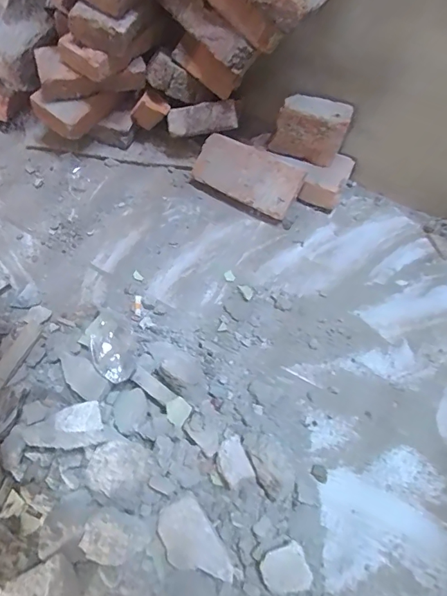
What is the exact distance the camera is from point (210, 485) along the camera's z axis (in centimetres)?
46.6

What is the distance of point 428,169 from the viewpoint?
2.386ft

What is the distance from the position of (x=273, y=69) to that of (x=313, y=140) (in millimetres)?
134

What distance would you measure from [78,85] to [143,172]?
18.2 cm

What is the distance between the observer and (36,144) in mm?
701

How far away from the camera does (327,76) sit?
2.084ft

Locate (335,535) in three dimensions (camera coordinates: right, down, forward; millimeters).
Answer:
(111, 246, 507)

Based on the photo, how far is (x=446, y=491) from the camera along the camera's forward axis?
1.807 ft

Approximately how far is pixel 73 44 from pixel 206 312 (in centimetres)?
44.2

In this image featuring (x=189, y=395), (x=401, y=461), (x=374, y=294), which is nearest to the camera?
(x=189, y=395)

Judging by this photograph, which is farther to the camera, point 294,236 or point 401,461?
point 294,236

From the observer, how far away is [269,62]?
0.655 m

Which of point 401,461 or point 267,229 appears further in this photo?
point 267,229

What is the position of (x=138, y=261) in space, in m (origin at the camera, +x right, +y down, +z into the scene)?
(-0.132, -0.058, 0.623)

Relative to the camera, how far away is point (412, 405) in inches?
23.37

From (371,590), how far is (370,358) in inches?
9.86

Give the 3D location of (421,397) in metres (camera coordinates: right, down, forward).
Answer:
(0.243, 0.119, 0.602)

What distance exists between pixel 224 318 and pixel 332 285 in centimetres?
17.6

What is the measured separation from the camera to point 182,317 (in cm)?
59.1

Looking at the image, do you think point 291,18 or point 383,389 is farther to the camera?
point 383,389

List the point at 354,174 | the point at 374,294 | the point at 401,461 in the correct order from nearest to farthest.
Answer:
the point at 401,461
the point at 374,294
the point at 354,174

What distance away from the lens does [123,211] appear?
2.174 ft

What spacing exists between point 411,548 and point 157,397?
30.6 cm
